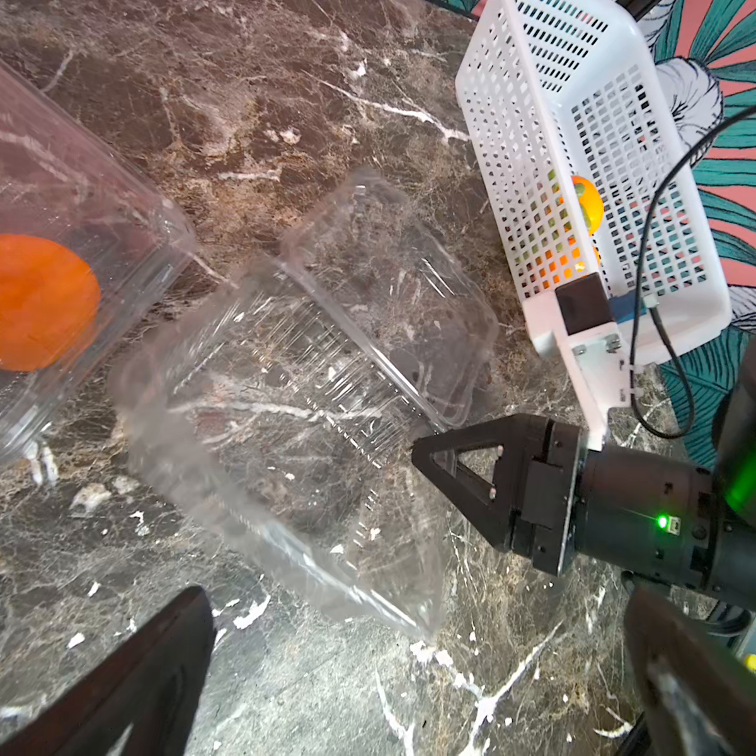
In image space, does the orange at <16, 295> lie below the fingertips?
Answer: Nope.
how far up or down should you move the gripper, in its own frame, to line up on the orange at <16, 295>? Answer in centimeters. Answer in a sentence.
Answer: The up/down move of the end effector in its own frame that lines it up with the orange at <16, 295> is 3.5 centimeters up.
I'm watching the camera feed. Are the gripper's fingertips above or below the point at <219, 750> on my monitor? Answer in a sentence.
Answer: In the 2D image, the gripper's fingertips are above the point at <219, 750>.
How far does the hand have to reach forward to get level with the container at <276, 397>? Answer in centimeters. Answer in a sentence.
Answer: Depth-wise, along the approach, the container at <276, 397> lies in front of the fingers by 17.2 centimeters.
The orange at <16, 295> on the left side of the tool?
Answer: Yep.
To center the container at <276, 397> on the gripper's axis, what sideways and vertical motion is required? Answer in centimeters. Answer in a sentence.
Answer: The alignment correction needed for the container at <276, 397> in the end effector's frame is 8.9 centimeters left and 5.1 centimeters down.
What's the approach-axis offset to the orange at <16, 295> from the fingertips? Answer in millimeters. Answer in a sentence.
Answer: In the gripper's forward direction, the gap from the tips to the orange at <16, 295> measures 103 millimeters.
